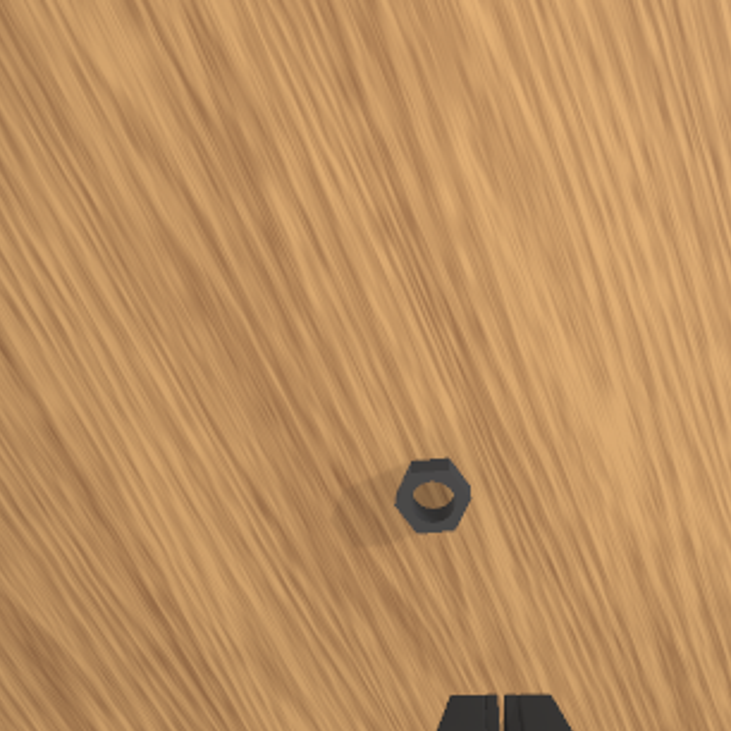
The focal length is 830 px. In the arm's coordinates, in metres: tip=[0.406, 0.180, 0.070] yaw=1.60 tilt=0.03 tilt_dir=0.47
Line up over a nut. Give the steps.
Nut: at (424, 514)
Spot straight below the gripper: (478, 475)
Gap right in the picture ≈ -0.016 m
Gap up in the picture ≈ -0.011 m
Picture right, in the arm's axes = (cos(yaw), sin(yaw)) = (cos(1.60), sin(1.60)) = (-0.029, 1.000)
Picture up, in the arm's axes = (-sin(yaw), cos(yaw)) = (-1.000, -0.029)
Move = gap right × picture right + gap up × picture up = -0.016 × (-0.029, 1.000) + (-0.011) × (-1.000, -0.029) = (0.011, -0.016) m
Goal = tip + move = (0.406, 0.180) + (0.011, -0.016) = (0.417, 0.164) m
Distance to move = √(0.011² + (-0.016)²) = 0.019 m
Lined up to begin with (within 0.02 m)? 0.019 < 0.02, so yes
